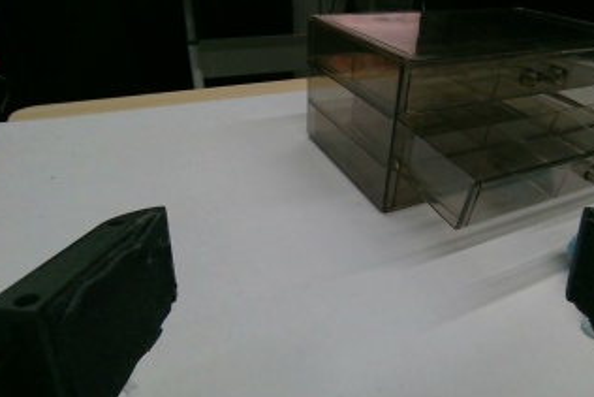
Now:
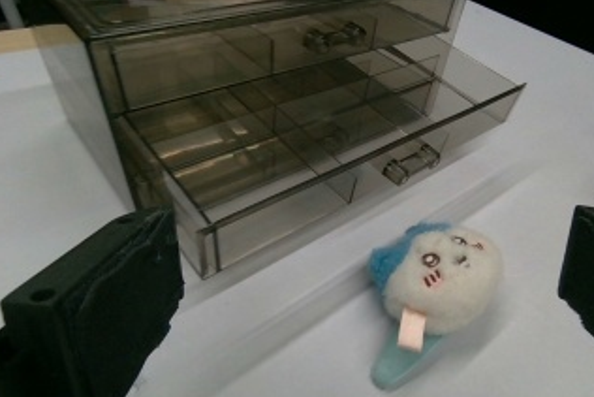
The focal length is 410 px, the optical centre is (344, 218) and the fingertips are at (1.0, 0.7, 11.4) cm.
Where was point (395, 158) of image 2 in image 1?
out of view
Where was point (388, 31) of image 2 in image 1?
[579, 75]
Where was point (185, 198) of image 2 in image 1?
[455, 167]
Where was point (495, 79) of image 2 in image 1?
out of view
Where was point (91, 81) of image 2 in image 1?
[387, 91]
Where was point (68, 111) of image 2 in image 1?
[312, 131]
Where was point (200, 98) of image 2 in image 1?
[443, 112]
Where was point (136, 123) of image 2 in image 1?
[407, 122]
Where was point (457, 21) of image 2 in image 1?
out of view
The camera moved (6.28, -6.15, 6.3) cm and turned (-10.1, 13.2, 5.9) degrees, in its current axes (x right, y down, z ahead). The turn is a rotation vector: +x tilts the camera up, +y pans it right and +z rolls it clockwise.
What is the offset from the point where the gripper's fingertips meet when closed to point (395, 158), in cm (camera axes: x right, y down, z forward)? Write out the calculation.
Match in image 1: out of view, so can't triangulate
Estimated depth ~ 20.2 cm
Right of the camera = (x - centre x) * depth / focal length = (395 - 344) * 20.2 / 410 = 2.5 cm
Down from the camera = (y - centre y) * depth / focal length = (158 - 218) * 20.2 / 410 = -3.0 cm
From the fingertips = (right, down, depth) - fingertips = (2.5, -3.0, 20.2) - (1.0, 0.7, 11.4) = (1.5, -3.7, 8.8) cm
Would the fingertips close on that exact spot? no
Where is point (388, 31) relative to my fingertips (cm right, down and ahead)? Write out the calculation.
Match in image 1: (579, 75)
Lens distortion: small
Without the rotation = (579, 75) rotated by (10.1, -13.2, -5.9) degrees = (461, -13)
Parallax in x = 461 - 388 = 73 px
Pixels from centre = 461 - 344 = 117 px
Depth = (focal length * move right - pixels from centre * move ahead) / parallax = (410 * 6.28 - 117 * 6.3) / 73 = (2574.8 - 737.1) / 73 = 1837.7 / 73 = 25.2 cm
Right of the camera ~ 2.7 cm
Down from the camera ~ -11.6 cm
From the fingertips = (right, down, depth) - fingertips = (2.7, -11.6, 25.2) - (1.0, 0.7, 11.4) = (1.7, -12.3, 13.8) cm
Would the fingertips close on that exact spot? no
